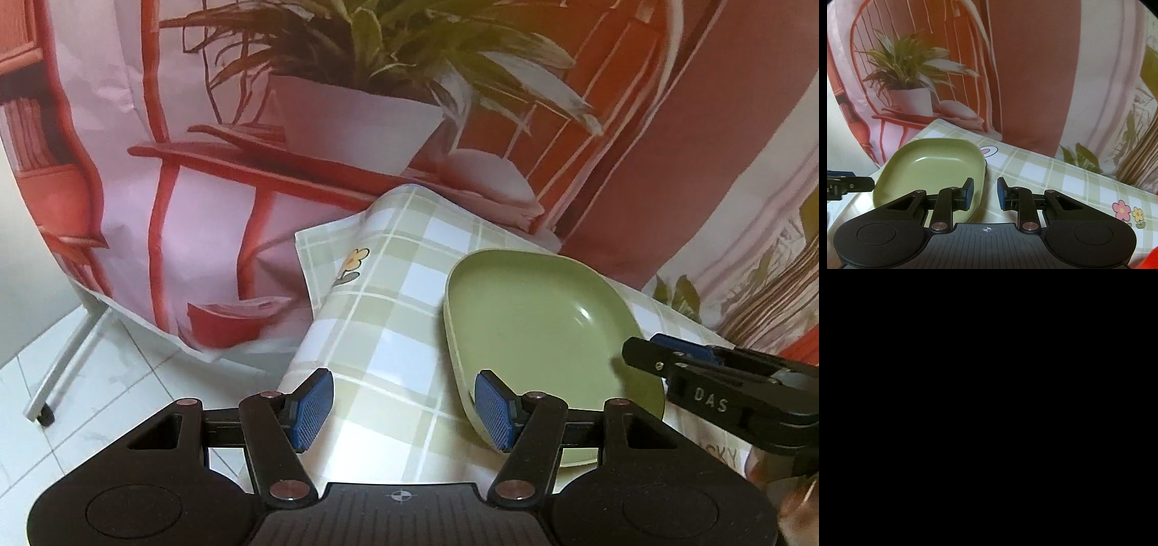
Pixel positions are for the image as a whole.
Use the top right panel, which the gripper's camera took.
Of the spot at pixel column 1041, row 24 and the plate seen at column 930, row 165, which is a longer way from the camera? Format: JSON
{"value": "plate seen at column 930, row 165"}

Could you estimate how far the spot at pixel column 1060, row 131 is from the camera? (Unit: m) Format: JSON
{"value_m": 0.231}

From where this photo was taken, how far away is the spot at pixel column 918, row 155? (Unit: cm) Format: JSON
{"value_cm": 21.7}

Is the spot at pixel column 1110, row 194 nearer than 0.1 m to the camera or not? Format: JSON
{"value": false}

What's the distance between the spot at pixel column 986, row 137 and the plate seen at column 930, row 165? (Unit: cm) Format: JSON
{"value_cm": 12.7}

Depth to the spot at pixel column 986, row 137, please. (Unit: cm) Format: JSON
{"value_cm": 29.7}

